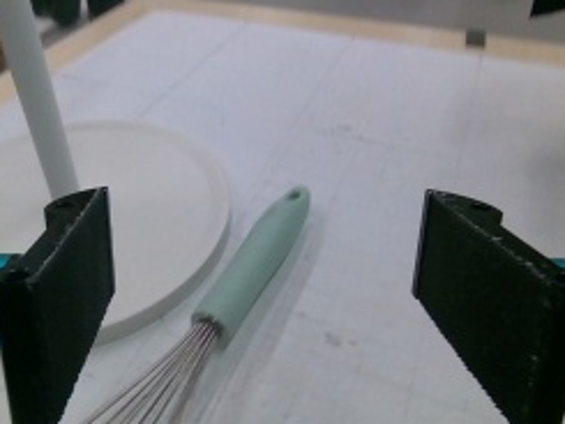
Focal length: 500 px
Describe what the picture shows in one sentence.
A whisk with a mint-green handle lies on a white surface beside a round white disc, with two black gripper fingers at the edges of the view.
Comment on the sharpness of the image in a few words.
Slightly soft and grainy
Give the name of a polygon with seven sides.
A heptagon
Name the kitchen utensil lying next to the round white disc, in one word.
Whisk
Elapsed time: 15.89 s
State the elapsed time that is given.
15.89 s
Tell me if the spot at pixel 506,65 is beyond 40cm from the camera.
Yes.
